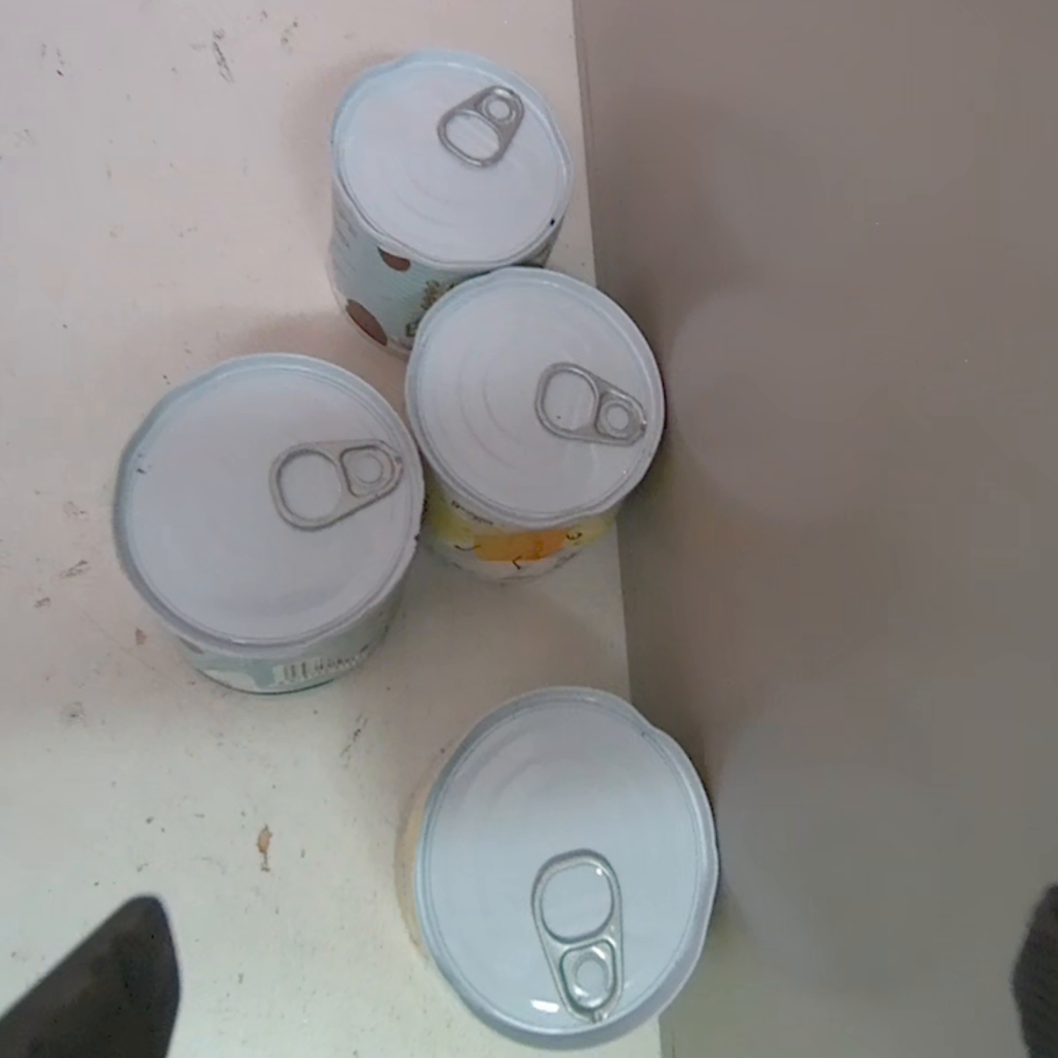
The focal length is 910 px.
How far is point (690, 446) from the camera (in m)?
0.255
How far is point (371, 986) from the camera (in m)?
0.251
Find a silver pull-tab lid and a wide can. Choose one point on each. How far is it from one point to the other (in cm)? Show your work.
Silver pull-tab lid: at (361, 463), depth ≈ 24.0 cm
Wide can: at (452, 169), depth ≈ 28.0 cm
Offset across the image ≈ 8.5 cm
Depth offset = 28.0 − 24.0 = 4.0 cm
Distance = √(offset across the image² + depth offset²) = √(8.5² + 4.0²) = 9.4 cm
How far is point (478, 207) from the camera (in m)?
0.278
